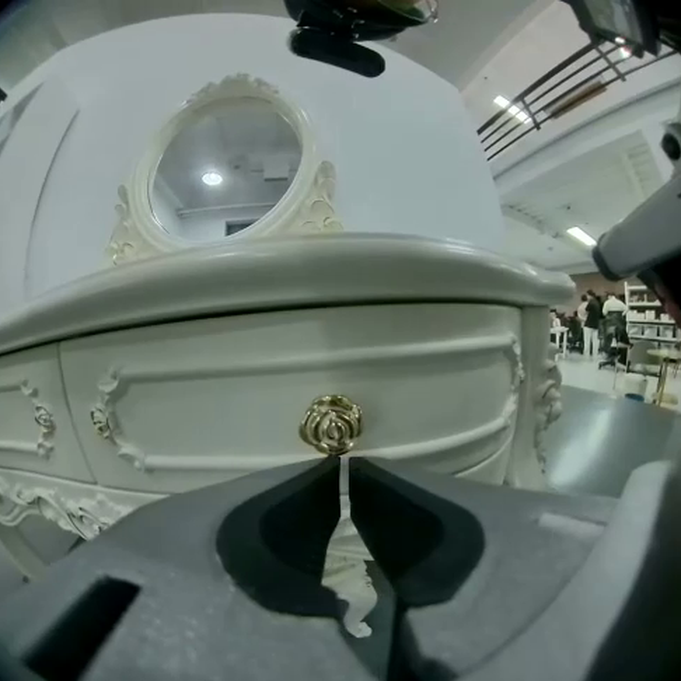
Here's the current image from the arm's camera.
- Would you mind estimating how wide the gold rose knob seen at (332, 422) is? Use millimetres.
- Looks like 30 mm.
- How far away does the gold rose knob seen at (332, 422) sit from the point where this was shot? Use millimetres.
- The camera is 113 mm from the gold rose knob seen at (332, 422).
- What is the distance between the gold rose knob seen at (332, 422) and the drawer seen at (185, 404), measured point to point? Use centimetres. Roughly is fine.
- About 9 cm apart.
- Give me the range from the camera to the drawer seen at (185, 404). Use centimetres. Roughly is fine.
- Its depth is about 11 cm.
